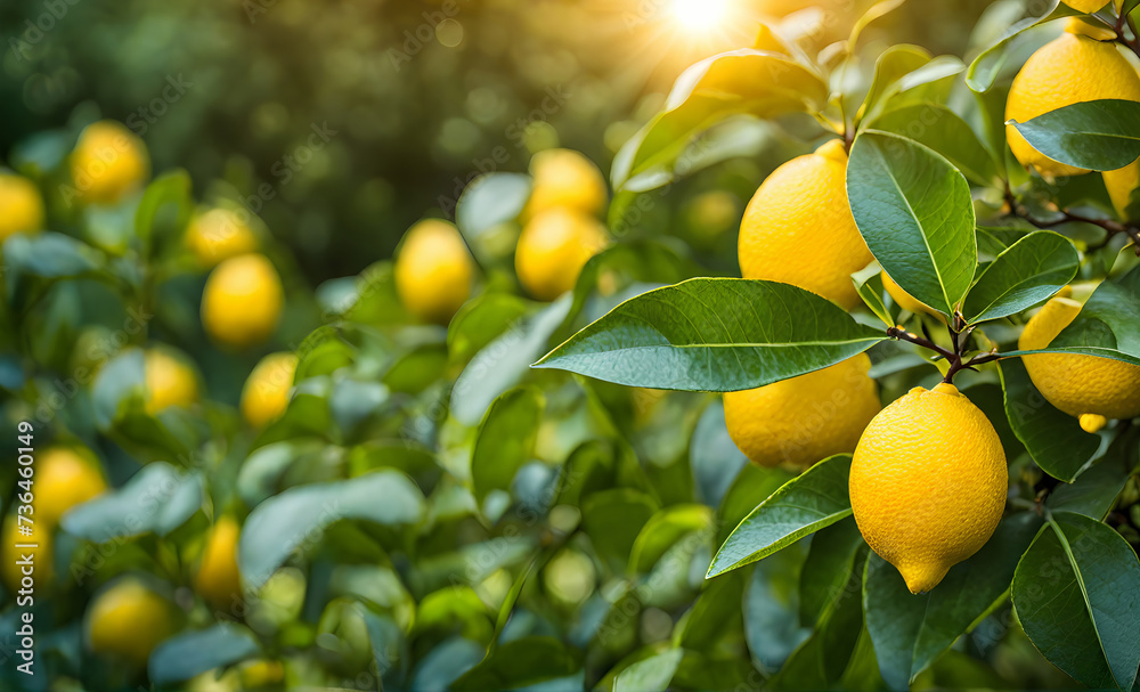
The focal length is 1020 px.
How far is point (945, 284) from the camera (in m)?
0.41
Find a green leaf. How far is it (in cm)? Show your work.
Position in the image: (713, 336)
Endpoints: (538, 364), (880, 333)
Size in pixels = √((880 − 538)² + (364 − 333)²) = 343 px
True size ≈ 13.8 cm
Depth = focal length × true size / size in pixels = 1020 × 13.8 / 343 = 41.0 cm
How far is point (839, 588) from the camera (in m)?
0.50
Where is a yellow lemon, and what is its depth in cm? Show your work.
Position in the image: (929, 483)
Endpoints: (915, 593), (943, 383)
Size in pixels = √((943 − 915)² + (593 − 383)²) = 212 px
True size ≈ 8.3 cm
Depth = focal length × true size / size in pixels = 1020 × 8.3 / 212 = 39.9 cm
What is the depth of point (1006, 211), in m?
0.51
